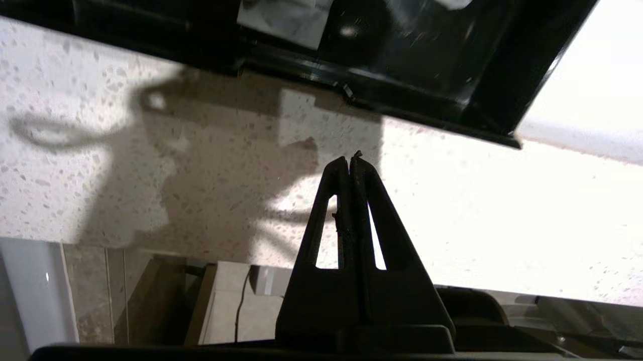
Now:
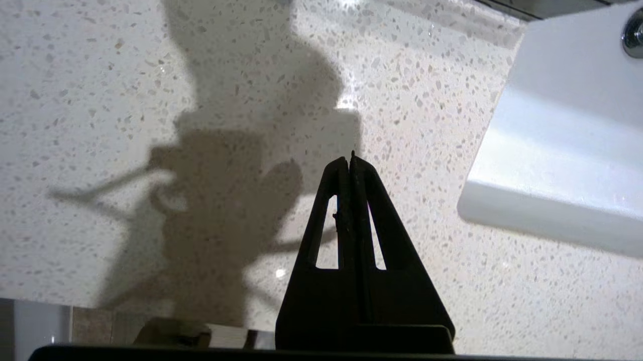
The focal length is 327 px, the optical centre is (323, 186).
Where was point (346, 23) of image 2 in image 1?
out of view
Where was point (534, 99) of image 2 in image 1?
out of view
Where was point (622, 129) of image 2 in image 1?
out of view
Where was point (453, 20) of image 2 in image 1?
out of view
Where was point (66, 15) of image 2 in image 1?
out of view
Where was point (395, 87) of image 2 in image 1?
out of view
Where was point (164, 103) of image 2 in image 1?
out of view
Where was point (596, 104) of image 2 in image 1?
out of view
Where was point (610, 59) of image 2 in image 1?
out of view
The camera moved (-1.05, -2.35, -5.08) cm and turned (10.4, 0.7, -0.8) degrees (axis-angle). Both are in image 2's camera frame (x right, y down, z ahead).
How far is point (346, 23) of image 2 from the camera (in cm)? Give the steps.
Match in image 1: out of view, so can't triangulate
Estimated depth ≈ 19.9 cm
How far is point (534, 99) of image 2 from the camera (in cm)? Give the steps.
Match in image 1: out of view, so can't triangulate
Estimated depth ≈ 37.4 cm
